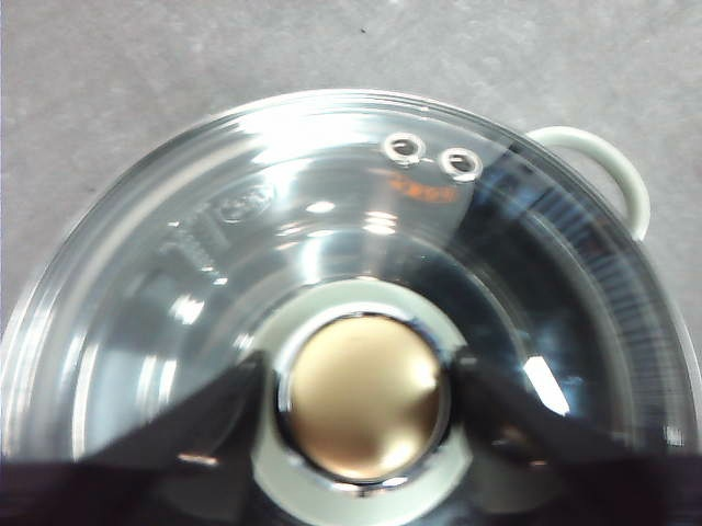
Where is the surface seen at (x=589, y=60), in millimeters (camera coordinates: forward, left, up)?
(381, -175, 155)

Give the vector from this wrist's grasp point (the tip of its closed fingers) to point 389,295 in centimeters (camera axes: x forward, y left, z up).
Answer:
(0.6, -0.9, 1.8)

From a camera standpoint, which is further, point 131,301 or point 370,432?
point 131,301

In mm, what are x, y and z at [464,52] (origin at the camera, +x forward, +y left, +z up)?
(379, -80, 161)

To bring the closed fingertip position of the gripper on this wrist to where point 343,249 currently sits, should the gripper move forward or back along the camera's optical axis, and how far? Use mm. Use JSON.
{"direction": "forward", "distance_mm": 88}

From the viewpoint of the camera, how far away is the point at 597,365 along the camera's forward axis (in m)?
0.199

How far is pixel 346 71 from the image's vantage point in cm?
37.1

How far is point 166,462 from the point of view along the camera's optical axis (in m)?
0.079

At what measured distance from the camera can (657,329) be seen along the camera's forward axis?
0.613 ft

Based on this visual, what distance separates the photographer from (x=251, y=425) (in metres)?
0.116

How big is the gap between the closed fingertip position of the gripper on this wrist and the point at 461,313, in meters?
0.102

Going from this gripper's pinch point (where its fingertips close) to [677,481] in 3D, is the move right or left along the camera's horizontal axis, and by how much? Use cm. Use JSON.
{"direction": "right", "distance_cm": 3.5}

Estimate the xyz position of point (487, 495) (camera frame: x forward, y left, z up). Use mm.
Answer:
(108, -28, -50)

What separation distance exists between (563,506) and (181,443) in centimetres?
6.2

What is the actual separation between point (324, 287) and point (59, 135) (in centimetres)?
30.8

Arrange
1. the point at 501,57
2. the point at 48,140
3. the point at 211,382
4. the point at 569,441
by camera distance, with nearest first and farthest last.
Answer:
the point at 569,441 → the point at 211,382 → the point at 48,140 → the point at 501,57

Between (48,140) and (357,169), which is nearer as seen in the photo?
(357,169)

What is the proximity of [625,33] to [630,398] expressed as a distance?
32.2cm

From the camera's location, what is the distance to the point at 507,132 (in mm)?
200

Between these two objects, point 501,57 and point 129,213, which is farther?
point 501,57

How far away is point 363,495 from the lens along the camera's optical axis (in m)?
0.124

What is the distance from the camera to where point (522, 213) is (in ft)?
0.668

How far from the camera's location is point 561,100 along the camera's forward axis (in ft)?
1.215

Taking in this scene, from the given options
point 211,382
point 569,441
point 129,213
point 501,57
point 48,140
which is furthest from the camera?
point 501,57

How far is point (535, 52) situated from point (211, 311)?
31.7cm

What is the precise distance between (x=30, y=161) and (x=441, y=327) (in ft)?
1.123

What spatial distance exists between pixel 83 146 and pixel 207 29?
0.415 ft
